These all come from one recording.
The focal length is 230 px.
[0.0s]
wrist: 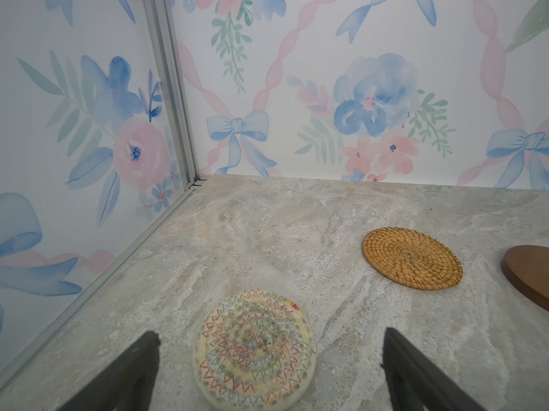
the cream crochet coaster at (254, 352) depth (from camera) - 7.6 inches
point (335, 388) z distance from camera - 6.9 inches
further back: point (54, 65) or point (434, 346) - point (54, 65)
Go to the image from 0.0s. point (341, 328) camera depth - 8.5 inches
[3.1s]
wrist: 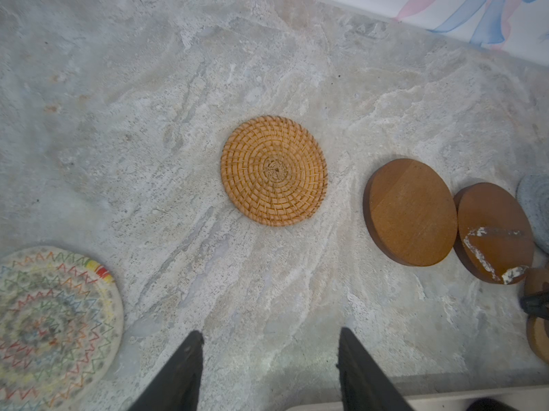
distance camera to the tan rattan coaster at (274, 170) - 8.9 inches
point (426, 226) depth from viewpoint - 9.7 inches
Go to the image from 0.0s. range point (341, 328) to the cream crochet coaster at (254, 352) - 3.3 inches
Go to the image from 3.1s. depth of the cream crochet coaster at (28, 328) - 6.0 inches
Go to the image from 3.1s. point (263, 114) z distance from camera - 9.6 inches
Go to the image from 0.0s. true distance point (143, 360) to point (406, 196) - 18.0 inches
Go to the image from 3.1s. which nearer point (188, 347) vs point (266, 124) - point (188, 347)
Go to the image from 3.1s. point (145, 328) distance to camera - 6.8 inches
